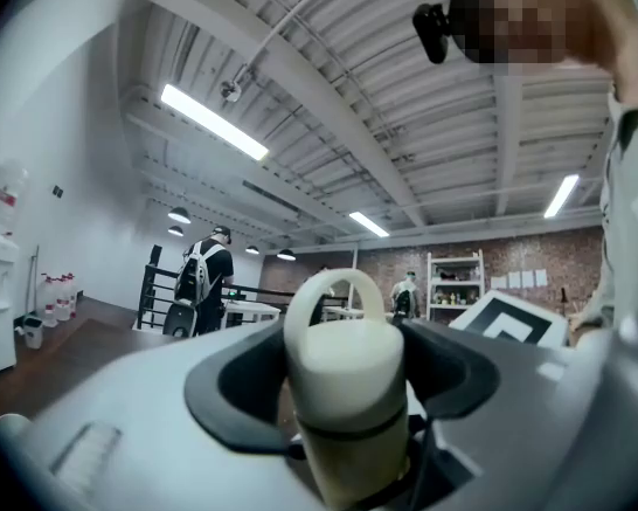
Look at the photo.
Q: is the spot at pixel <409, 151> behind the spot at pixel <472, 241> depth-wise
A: no
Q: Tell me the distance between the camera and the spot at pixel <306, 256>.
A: ~5.59 m
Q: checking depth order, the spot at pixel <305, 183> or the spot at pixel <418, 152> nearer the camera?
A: the spot at pixel <418, 152>
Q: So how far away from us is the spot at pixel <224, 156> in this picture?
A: ~2.22 m
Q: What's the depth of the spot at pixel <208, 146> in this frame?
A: ~2.04 m
